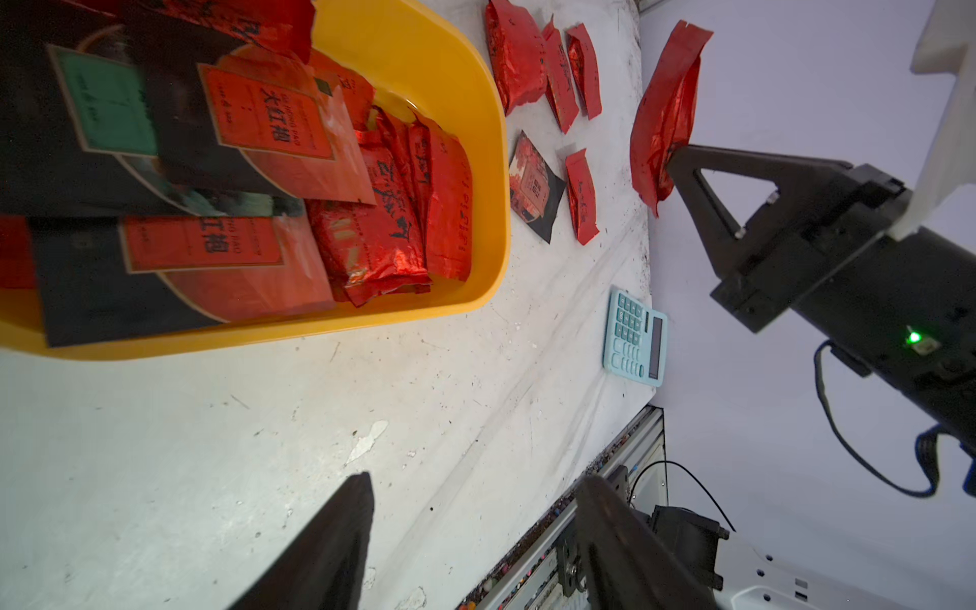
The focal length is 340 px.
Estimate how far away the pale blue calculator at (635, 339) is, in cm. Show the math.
Physical span ≈ 11.6 cm
Edge pixels: (631, 378), (640, 303)
Span in pixels = √((640 − 631)² + (378 − 303)²) = 76 px
Depth = focal length × physical span ÷ span in pixels = 340 × 11.6 ÷ 76 = 51.9 cm
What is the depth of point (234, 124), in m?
0.15
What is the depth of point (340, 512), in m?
0.08
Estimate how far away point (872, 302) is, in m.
0.15
